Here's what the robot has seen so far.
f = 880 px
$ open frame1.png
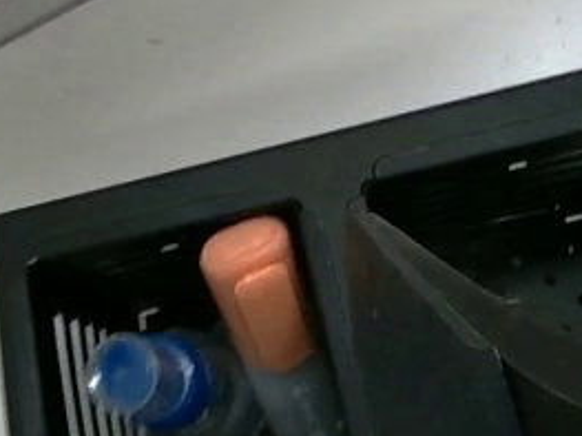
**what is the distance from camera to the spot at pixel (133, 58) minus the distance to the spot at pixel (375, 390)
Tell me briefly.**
Estimated 9.7 inches.

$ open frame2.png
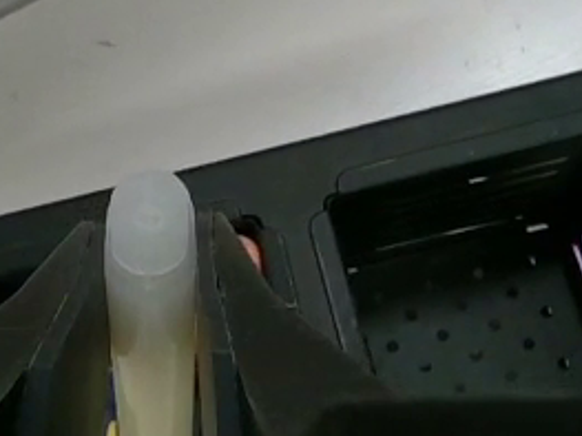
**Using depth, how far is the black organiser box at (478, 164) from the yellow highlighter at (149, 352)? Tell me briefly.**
I'd say 4.3 inches.

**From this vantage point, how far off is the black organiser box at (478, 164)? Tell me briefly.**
About 8.5 inches.

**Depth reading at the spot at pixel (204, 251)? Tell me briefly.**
Its depth is about 5.0 inches.

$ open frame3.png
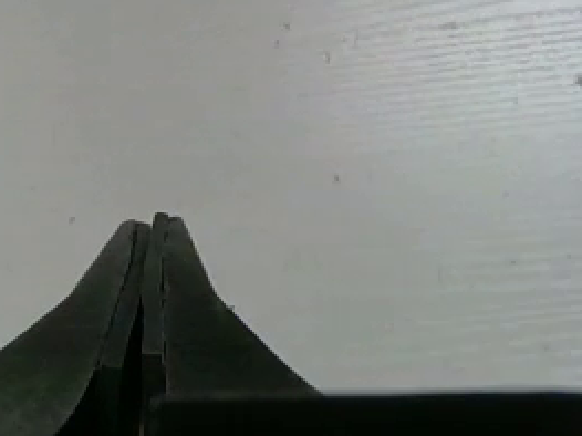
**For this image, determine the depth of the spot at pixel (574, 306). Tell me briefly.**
11.7 inches, roughly.

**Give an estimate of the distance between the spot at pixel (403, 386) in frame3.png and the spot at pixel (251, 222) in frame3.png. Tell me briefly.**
They're about 3.0 inches apart.

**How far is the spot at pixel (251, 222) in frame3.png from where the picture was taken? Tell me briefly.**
It's roughly 12.5 inches from the lens.

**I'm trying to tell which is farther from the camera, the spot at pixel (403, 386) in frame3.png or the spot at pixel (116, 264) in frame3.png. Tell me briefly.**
The spot at pixel (403, 386) in frame3.png is the more distant one.

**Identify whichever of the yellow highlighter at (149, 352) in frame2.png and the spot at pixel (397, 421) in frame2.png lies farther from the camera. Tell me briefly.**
Looks like the yellow highlighter at (149, 352) in frame2.png.

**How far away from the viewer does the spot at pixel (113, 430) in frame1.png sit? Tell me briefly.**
Somewhere near 10.5 inches.

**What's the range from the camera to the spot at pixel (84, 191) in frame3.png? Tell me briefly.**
Its depth is about 13.0 inches.

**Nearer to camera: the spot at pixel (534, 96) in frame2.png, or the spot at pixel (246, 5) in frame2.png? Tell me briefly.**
That would be the spot at pixel (534, 96) in frame2.png.

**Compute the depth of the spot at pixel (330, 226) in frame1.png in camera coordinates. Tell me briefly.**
I'd say 8.8 inches.

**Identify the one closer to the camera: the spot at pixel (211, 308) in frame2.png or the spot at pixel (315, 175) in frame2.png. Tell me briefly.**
That's the spot at pixel (211, 308) in frame2.png.

